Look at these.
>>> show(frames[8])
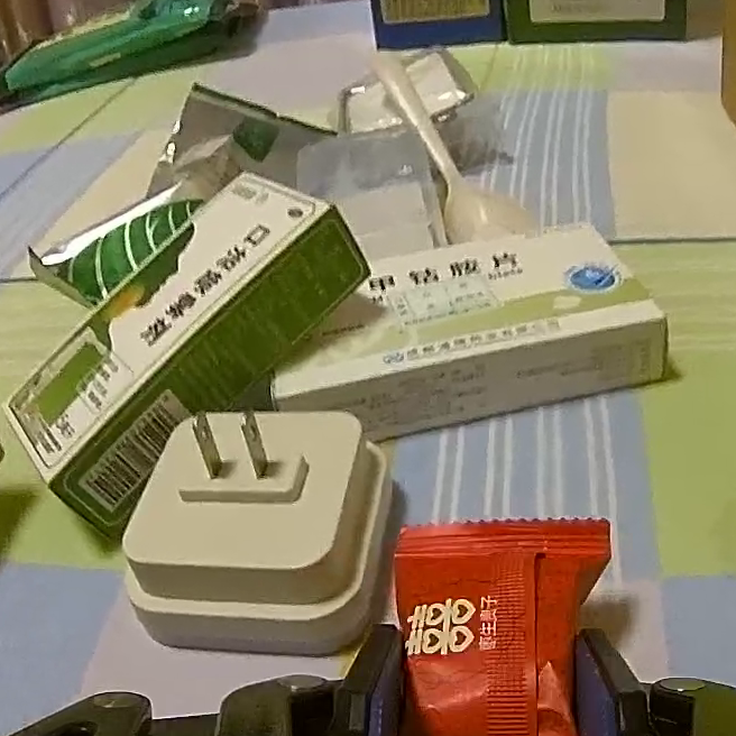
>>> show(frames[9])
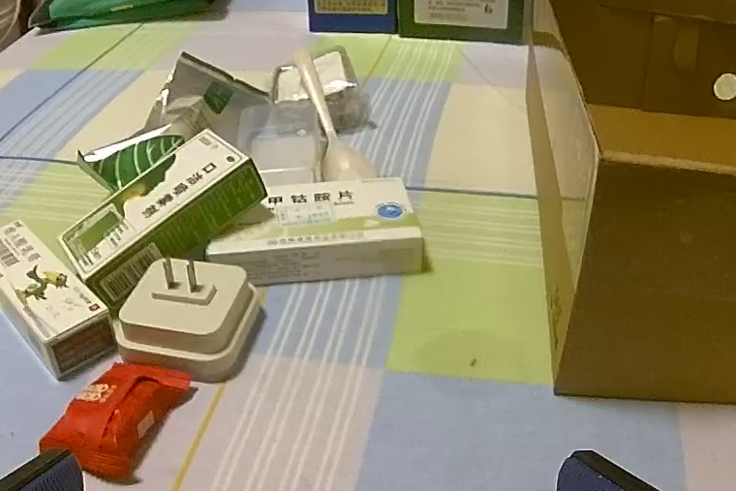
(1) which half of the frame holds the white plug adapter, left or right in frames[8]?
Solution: Left
